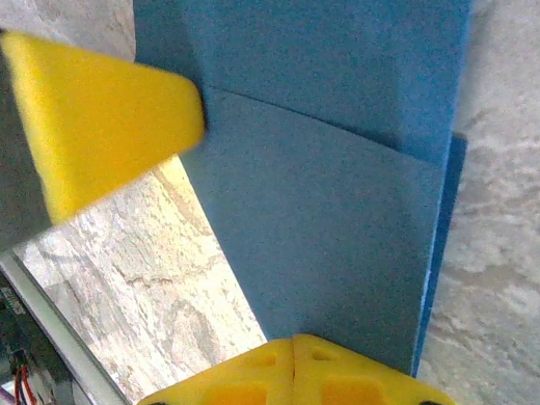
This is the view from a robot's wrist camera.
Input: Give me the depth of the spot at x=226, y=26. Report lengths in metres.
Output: Approximately 0.09 metres
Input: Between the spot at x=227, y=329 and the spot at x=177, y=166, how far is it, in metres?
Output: Approximately 0.05 metres
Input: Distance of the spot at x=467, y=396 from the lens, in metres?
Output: Approximately 0.07 metres
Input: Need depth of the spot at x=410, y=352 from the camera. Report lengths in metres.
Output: Approximately 0.07 metres
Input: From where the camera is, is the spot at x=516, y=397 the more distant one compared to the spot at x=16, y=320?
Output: No
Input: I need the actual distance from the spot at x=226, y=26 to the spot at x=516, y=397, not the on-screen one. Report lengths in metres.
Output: Approximately 0.09 metres
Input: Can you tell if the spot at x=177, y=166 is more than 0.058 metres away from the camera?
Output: Yes
